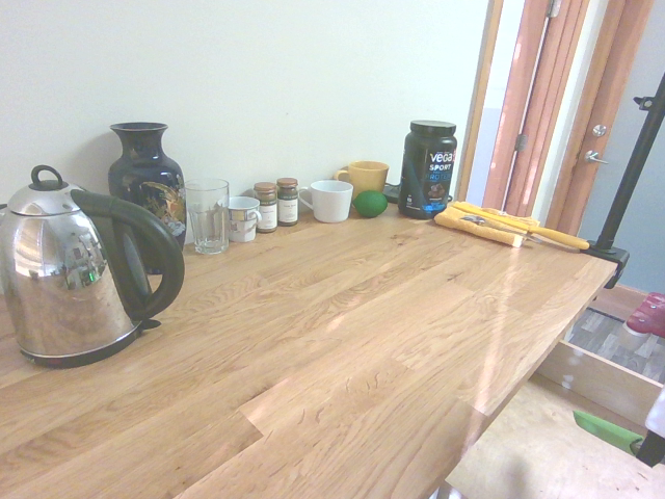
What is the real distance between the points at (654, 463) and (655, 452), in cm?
1.7
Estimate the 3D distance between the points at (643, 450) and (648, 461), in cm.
1.4
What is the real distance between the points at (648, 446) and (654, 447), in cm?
0.5
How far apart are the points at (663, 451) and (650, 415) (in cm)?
12.1
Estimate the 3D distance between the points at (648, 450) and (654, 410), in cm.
13.3
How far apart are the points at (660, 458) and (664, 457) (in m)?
0.006
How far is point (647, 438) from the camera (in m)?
0.453
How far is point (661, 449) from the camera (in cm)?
44.6
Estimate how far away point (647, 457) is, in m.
0.463
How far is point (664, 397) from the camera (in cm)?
36.5
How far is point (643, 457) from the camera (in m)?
0.467
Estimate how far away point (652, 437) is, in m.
0.449
